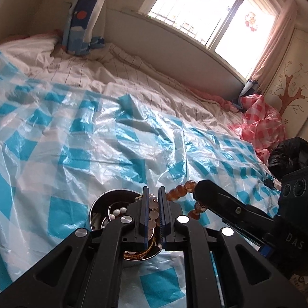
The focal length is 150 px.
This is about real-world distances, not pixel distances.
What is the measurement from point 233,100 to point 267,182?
99.6 centimetres

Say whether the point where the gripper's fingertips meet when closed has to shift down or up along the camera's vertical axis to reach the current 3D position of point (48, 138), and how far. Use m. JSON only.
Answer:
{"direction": "up", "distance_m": 0.066}

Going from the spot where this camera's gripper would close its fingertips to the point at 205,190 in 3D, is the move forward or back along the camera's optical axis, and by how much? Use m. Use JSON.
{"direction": "back", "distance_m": 0.019}

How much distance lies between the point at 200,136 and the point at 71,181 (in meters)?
0.504

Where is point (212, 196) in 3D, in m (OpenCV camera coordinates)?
(0.047, 0.034, 0.108)

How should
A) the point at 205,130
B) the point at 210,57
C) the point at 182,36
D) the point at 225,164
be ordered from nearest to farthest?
the point at 225,164 → the point at 205,130 → the point at 182,36 → the point at 210,57

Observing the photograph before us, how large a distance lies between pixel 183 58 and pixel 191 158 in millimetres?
894

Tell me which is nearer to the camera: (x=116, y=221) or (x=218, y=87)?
(x=116, y=221)

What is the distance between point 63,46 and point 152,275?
93.7 centimetres

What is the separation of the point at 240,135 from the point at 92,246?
3.329 ft

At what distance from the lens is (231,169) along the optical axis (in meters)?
0.433

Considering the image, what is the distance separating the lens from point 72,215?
0.157m

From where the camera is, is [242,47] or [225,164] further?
[242,47]

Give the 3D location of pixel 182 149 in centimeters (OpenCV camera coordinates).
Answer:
(7.7, -1.2, 39.0)

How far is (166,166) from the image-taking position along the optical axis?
1.096ft

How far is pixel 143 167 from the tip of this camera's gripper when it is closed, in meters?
0.169

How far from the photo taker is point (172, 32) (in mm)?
761

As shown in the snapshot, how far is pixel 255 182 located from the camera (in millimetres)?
460

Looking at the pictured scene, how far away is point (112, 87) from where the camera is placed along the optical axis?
0.498 meters

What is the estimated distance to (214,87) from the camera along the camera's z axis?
1.120 meters

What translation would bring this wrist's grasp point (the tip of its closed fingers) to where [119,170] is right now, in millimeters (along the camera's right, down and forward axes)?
(-60, -5, 132)

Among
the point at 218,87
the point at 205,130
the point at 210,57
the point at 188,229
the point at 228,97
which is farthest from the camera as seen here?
the point at 228,97

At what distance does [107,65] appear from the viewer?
2.391 feet

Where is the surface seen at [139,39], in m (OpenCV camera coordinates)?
(-0.094, -0.758, 0.749)

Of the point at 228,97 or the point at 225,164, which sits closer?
the point at 225,164

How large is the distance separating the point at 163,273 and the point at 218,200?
0.142m

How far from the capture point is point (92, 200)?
192 millimetres
